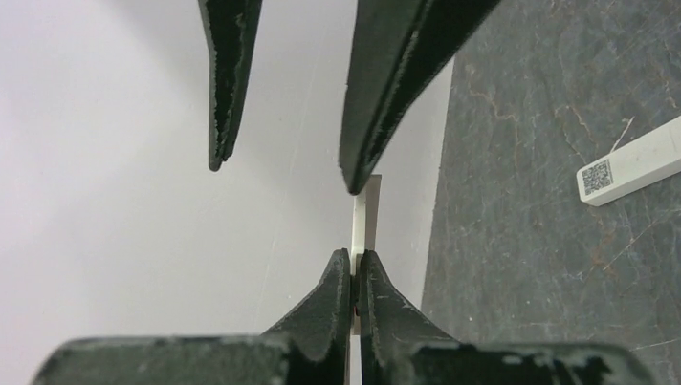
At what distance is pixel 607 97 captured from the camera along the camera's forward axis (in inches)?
15.66

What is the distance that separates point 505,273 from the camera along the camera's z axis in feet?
1.532

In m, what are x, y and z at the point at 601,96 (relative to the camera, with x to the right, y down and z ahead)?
(0.265, -0.098, 0.407)

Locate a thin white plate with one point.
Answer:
(365, 216)

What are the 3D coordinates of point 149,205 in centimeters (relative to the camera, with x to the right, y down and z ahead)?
(-25.3, 1.8, 56.2)

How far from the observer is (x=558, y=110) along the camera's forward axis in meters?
0.460

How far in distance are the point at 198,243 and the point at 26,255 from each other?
7.61 inches

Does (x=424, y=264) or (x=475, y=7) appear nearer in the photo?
(x=475, y=7)

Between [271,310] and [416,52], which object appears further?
[271,310]

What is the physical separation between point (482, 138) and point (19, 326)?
24.85 inches

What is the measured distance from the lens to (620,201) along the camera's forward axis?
35.4cm

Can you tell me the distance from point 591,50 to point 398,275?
1.308 feet

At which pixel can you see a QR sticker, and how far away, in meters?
[598, 177], 0.358 meters

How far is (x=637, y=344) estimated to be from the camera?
0.305 metres

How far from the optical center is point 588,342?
0.342 metres

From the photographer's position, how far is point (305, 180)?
636mm

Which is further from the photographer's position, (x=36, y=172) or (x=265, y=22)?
(x=265, y=22)

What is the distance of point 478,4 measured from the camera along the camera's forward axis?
0.305 feet

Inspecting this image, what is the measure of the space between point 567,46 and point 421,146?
28.2 cm
